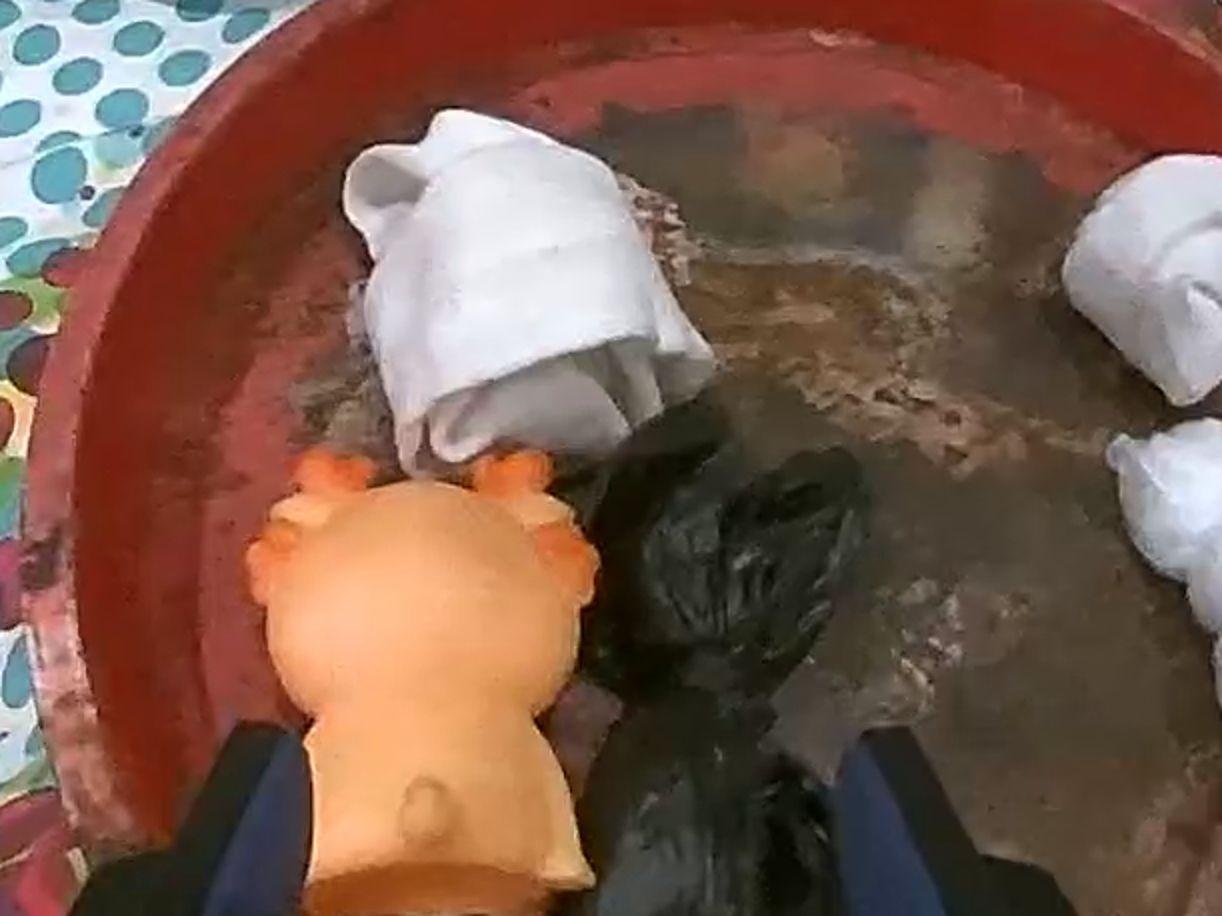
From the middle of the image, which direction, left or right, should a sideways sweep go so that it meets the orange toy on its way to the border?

Left

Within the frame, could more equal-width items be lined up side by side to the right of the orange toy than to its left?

Yes

